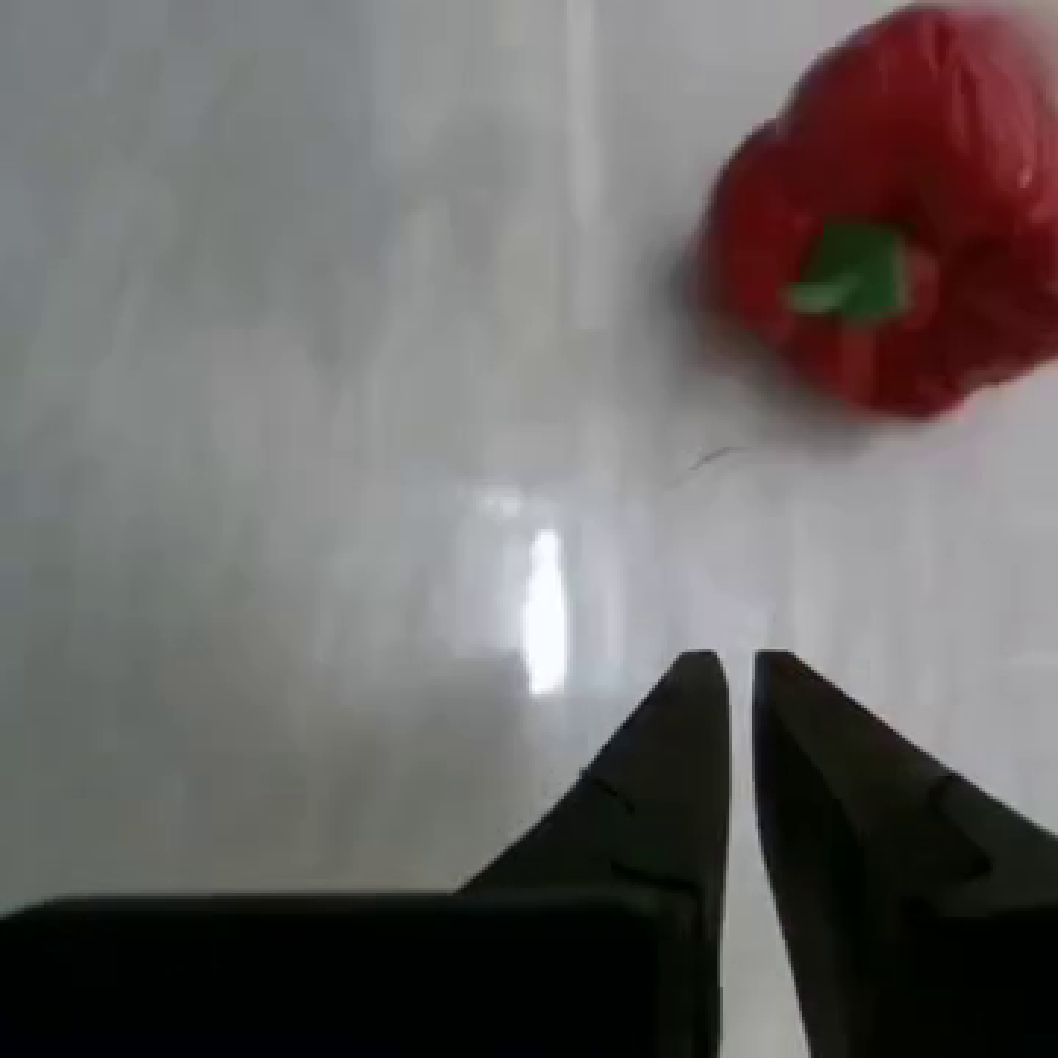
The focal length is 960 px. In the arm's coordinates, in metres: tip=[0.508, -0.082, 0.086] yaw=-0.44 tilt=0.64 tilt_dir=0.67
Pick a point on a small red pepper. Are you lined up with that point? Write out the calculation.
Small red pepper: pixel (924, 218)
Going straight down, the gripper lands at: (571, 715)
Error right in the image ≈ 0.045 m
Error up in the image ≈ 0.082 m
Image right, in the arm's axes = (cos(yaw), sin(yaw)) = (cos(-0.44), sin(-0.44)) = (0.905, -0.426)
Image up, in the arm's axes = (-sin(yaw), cos(yaw)) = (0.426, 0.905)
Move = error right * image right + error up * image up = 0.045 * (0.905, -0.426) + 0.082 * (0.426, 0.905) = (0.076, 0.055) m
New position = tip + move = (0.508, -0.082) + (0.076, 0.055) = (0.584, -0.027) m
Length of the move = sqrt(0.076^2 + 0.055^2) = 0.094 m
Lined up (within 0.02 m)? 0.094 >= 0.02, so no
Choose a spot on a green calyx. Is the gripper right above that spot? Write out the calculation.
Green calyx: pixel (847, 289)
Going straight down, the gripper lands at: (571, 715)
Error right in the image ≈ 0.041 m
Error up in the image ≈ 0.076 m
Image right, in the arm's axes = (cos(yaw), sin(yaw)) = (cos(-0.44), sin(-0.44)) = (0.905, -0.426)
Image up, in the arm's axes = (-sin(yaw), cos(yaw)) = (0.426, 0.905)
Move = error right * image right + error up * image up = 0.041 * (0.905, -0.426) + 0.076 * (0.426, 0.905) = (0.069, 0.051) m
New position = tip + move = (0.508, -0.082) + (0.069, 0.051) = (0.577, -0.031) m
Length of the move = sqrt(0.069^2 + 0.051^2) = 0.086 m
Lined up (within 0.02 m)? 0.086 >= 0.02, so no
